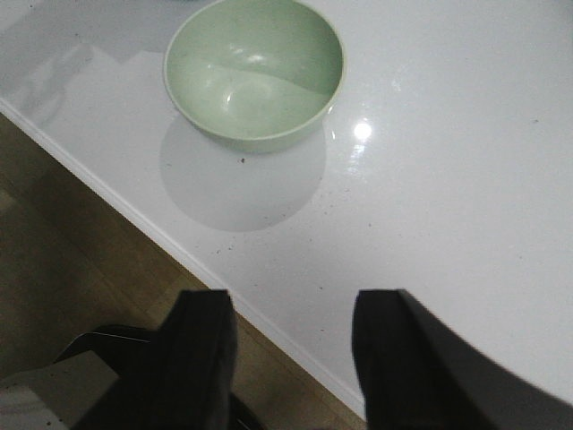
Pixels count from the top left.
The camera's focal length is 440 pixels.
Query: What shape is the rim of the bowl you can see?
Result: The rim of the bowl is round.
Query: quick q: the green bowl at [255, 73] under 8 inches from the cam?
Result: No.
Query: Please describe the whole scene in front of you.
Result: A glossy white table fills most of the view, with a pale green bowl near the top and a bright light reflected in the surface. A brown floor shows past the table's edge at the lower left, along with part of something pale and something black. Two dark, blurry gripper fingers reach up from the bottom.
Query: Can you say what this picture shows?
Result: It shows a pale green bowl on a shiny white tabletop, with two dark gripper fingers in the foreground and a brown floor below.
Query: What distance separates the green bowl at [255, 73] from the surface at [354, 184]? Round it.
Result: 5 inches
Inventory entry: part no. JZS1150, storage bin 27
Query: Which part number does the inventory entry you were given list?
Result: The part number listed is JZS1150.
